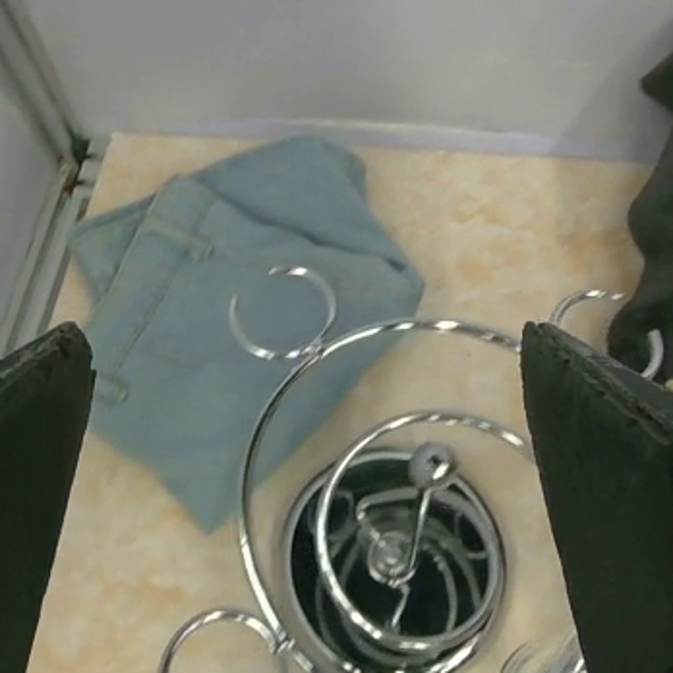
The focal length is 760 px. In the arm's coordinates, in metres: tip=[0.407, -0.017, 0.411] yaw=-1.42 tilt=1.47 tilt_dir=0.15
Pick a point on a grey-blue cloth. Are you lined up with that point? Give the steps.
Grey-blue cloth: pixel (198, 304)
Spot straight below the gripper: (350, 620)
Offset right in the picture ≈ -0.106 m
Offset up in the picture ≈ 0.210 m
Picture right, in the arm's axes = (cos(yaw), sin(yaw)) = (cos(-1.42), sin(-1.42)) = (0.150, -0.989)
Picture up, in the arm's axes = (-sin(yaw), cos(yaw)) = (0.989, 0.150)
Move = offset right × picture right + offset up × picture up = -0.106 × (0.150, -0.989) + 0.210 × (0.989, 0.150) = (0.192, 0.136) m
New position = tip + move = (0.407, -0.017) + (0.192, 0.136) = (0.599, 0.119) m
Length of the move = √(0.192² + 0.136²) = 0.235 m
Lined up (within 0.02 m)? 0.235 ≥ 0.02, so no
